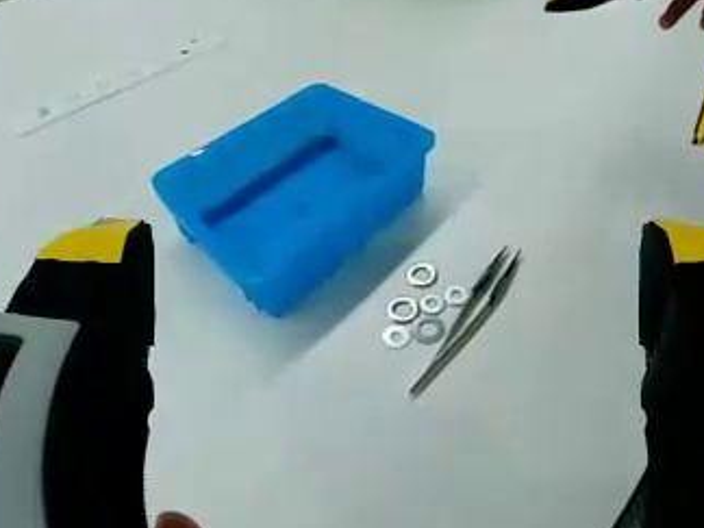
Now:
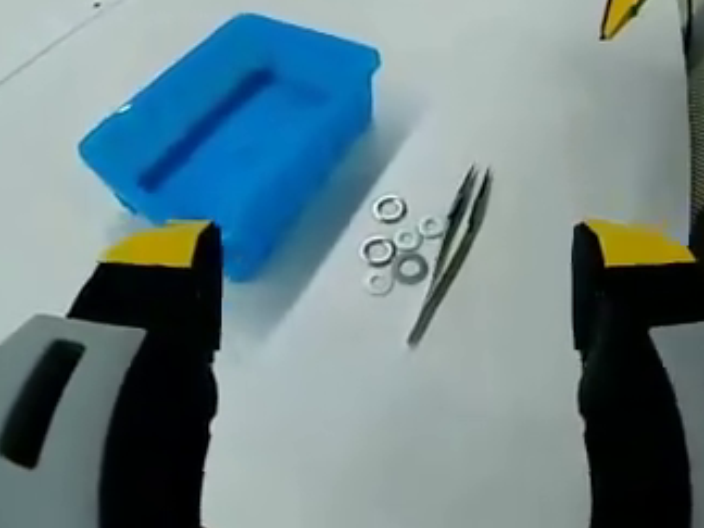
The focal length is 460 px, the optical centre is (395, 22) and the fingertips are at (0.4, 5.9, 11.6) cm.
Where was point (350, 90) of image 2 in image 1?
[404, 165]
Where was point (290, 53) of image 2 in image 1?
[354, 125]
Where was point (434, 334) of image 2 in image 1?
[438, 389]
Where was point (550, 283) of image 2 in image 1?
[555, 359]
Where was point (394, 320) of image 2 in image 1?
[404, 372]
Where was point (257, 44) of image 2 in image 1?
[326, 113]
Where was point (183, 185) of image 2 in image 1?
[240, 226]
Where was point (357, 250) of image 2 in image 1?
[385, 307]
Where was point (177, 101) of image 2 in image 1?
[247, 153]
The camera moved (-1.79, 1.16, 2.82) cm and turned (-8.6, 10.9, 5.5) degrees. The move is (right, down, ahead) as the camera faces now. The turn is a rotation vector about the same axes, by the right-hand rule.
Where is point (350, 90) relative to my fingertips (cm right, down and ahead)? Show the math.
In image 1: (404, 165)
Lens distortion: small
Without the rotation = (404, 165) rotated by (8.6, -10.9, -5.5) degrees = (327, 96)
Disparity in x = 327 - 350 = -23 px
Pixels from centre = 327 - 395 = -68 px
Depth = (focal length * move right - pixels from centre * move ahead) / disparity = (460 * (-1.79) - (-68) * 2.82) / (-23) = (-823.4 - (-191.76)) / (-23) = -631.64 / (-23) = 27.5 cm
Right of the camera = (x - centre x) * depth / focal length = (350 - 395) * 27.5 / 460 = -2.7 cm
Down from the camera = (y - centre y) * depth / focal length = (90 - 22) * 27.5 / 460 = 4.1 cm
Offset = (right, down, depth) - fingertips = (-2.7, 4.1, 27.5) - (0.4, 5.9, 11.6) = (-3.1, -1.8, 15.9) cm
Between the fingers? no
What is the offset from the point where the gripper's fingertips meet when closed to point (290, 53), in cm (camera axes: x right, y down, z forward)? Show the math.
In image 1: (354, 125)
Lens distortion: too large to triangulate
Depth by eye: about 33.1 cm
Right of the camera: about -7.7 cm
Down from the camera: about 2.3 cm
Offset = (right, down, depth) - fingertips = (-7.7, 2.3, 33.1) - (0.4, 5.9, 11.6) = (-8.1, -3.6, 21.5) cm
Between the fingers? no
